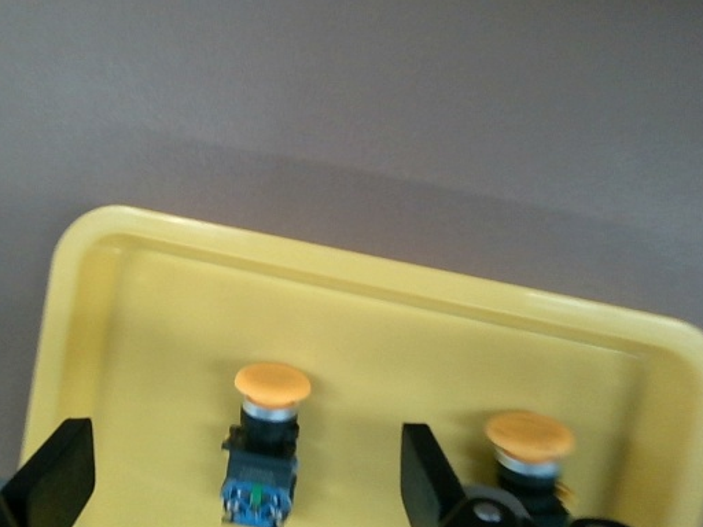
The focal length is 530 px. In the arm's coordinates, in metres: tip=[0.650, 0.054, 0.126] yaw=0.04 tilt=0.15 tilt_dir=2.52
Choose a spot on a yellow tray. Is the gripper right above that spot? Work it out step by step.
Yellow tray: pixel (164, 302)
Going straight down, the gripper lands at: (292, 344)
Error right in the image ≈ -0.072 m
Error up in the image ≈ 0.024 m
Image right, in the arm's axes = (cos(yaw), sin(yaw)) = (cos(0.04), sin(0.04)) = (0.999, 0.040)
Image up, in the arm's axes = (-sin(yaw), cos(yaw)) = (-0.040, 0.999)
Move = error right * image right + error up * image up = -0.072 * (0.999, 0.040) + 0.024 * (-0.040, 0.999) = (-0.073, 0.021) m
Target = tip + move = (0.650, 0.054) + (-0.073, 0.021) = (0.577, 0.075) m
Distance to move = sqrt((-0.073)^2 + 0.021^2) = 0.076 m
Lined up (within 0.02 m)? 0.076 >= 0.02, so no
